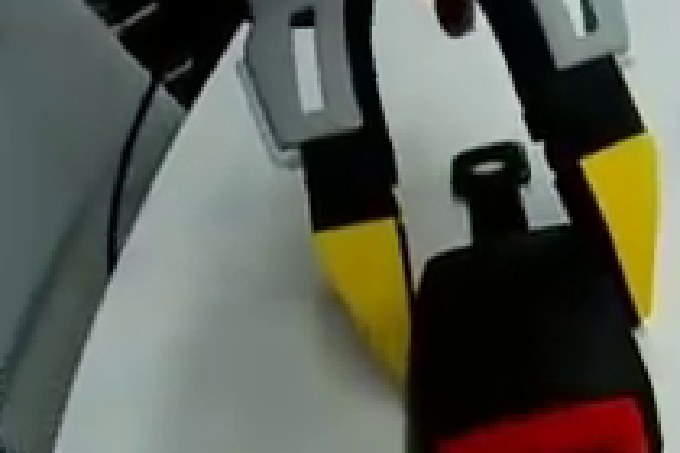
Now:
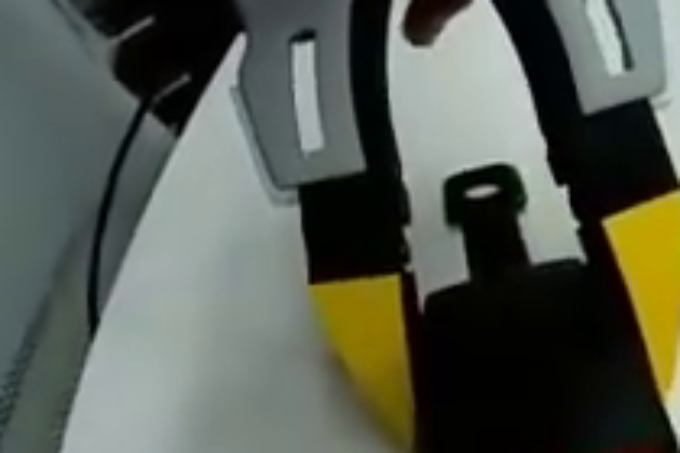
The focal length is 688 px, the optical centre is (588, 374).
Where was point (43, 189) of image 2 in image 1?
[58, 153]
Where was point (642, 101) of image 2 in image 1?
[608, 59]
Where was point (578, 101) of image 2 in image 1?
[551, 61]
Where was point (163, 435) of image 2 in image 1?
[170, 370]
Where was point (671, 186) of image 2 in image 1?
[638, 129]
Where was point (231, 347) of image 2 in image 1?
[237, 292]
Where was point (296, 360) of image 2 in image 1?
[298, 302]
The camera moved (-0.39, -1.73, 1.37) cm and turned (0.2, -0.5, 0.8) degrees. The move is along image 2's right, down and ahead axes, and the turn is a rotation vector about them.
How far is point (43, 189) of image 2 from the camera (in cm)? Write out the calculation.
Match in image 1: (58, 153)
Lens distortion: too large to triangulate
Estimated depth ≈ 24.6 cm
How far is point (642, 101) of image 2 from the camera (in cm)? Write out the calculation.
Match in image 1: (608, 59)
Lens distortion: too large to triangulate
Estimated depth ≈ 14.8 cm
